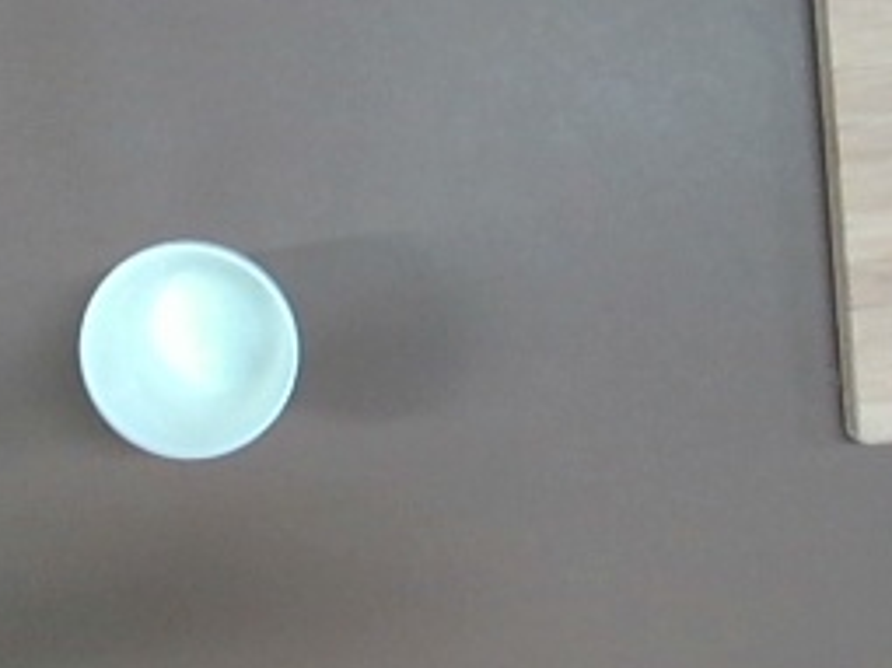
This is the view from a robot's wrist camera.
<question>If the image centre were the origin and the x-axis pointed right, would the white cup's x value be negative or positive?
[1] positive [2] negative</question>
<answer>2</answer>
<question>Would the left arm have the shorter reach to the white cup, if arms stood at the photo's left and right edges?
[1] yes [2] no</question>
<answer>1</answer>
